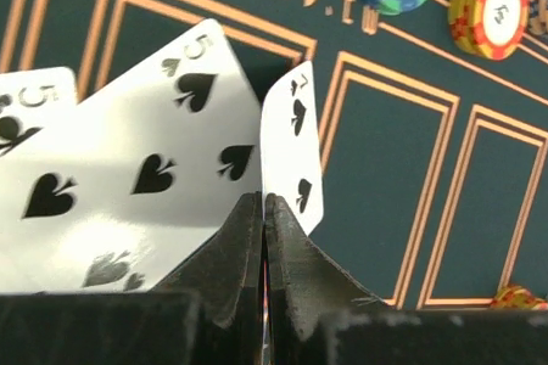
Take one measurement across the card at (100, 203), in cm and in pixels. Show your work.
Physical span: about 8.8 cm
Edges: (15, 260), (256, 101)
Span in the image = sqrt((256 - 15)^2 + (260 - 101)^2) = 289 px
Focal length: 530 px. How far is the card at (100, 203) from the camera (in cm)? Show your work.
Distance = focal length * physical span / span in the image = 530 * 8.8 / 289 = 16.1 cm
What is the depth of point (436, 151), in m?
0.244
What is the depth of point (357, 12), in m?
0.200
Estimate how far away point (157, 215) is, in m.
0.168
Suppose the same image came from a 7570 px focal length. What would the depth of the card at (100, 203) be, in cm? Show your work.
Distance = focal length * physical span / span in the image = 7570 * 8.8 / 289 = 230.5 cm
